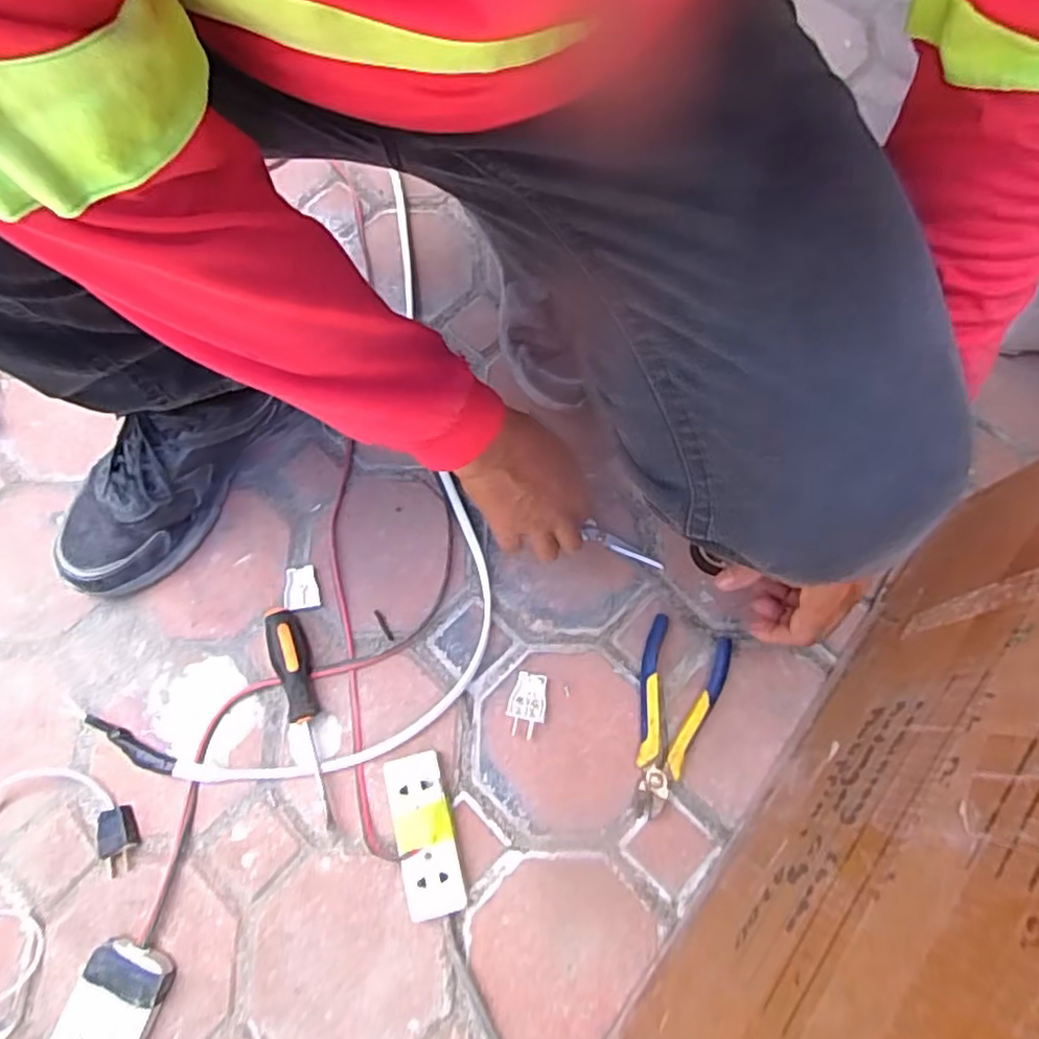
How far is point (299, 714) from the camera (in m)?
0.53
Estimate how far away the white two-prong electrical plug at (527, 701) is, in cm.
54.5
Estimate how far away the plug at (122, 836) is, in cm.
51.6
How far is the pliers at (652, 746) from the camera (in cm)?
54.2
